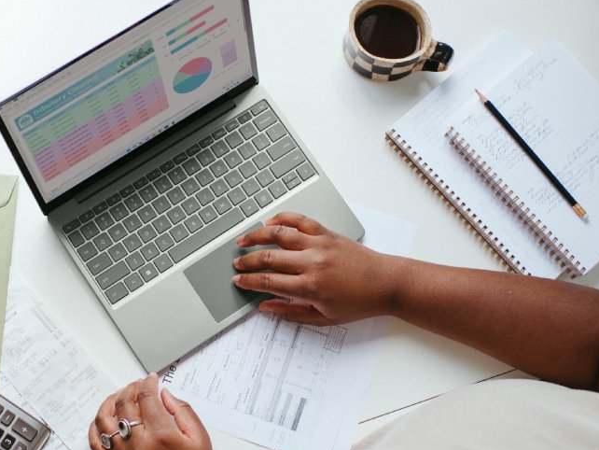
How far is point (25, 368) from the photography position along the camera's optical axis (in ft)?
2.55

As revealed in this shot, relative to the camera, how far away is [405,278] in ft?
2.74

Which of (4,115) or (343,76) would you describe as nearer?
(4,115)

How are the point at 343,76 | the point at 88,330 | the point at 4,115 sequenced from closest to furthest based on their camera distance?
the point at 4,115 < the point at 88,330 < the point at 343,76

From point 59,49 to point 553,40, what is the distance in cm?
67

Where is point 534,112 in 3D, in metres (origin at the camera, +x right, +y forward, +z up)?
(0.31, 0.95, 0.15)

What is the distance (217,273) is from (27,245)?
0.23m

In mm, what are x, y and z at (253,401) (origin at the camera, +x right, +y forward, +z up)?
(-54, 801, -207)

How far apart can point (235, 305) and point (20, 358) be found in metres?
0.26

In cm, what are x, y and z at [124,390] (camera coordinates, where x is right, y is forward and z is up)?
(-20, 77, -19)

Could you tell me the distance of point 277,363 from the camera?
2.69ft

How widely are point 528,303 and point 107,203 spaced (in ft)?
1.68

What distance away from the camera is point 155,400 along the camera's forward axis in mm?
757

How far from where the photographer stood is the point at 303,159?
89 cm

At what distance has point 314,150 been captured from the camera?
2.99 ft

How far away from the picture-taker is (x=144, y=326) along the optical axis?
0.80 meters

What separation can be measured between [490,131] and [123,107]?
475mm

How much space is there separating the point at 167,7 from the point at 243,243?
281mm

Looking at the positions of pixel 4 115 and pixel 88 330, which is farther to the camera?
pixel 88 330

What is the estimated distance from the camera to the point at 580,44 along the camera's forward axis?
101 centimetres

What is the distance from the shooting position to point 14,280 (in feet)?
2.63

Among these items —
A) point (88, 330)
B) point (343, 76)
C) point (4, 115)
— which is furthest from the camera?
point (343, 76)

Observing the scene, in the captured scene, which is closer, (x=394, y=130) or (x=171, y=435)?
(x=171, y=435)
